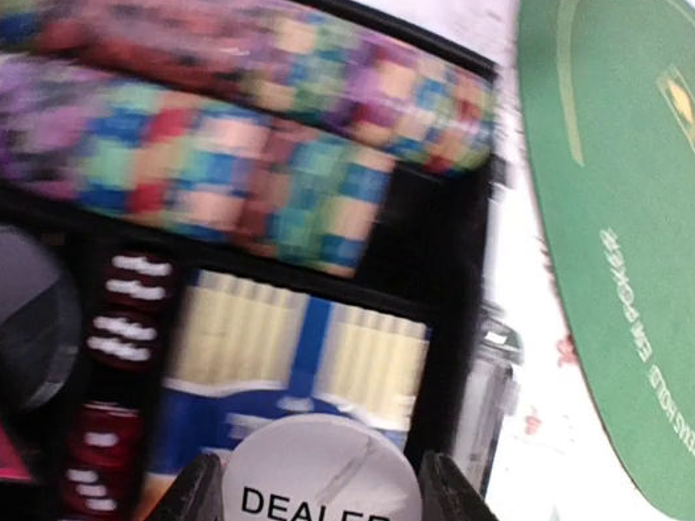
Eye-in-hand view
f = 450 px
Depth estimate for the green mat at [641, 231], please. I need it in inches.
8.4 inches

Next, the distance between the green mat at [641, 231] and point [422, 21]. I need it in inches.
6.3 inches

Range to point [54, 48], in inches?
4.1 inches

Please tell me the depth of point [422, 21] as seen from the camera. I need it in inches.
7.5 inches

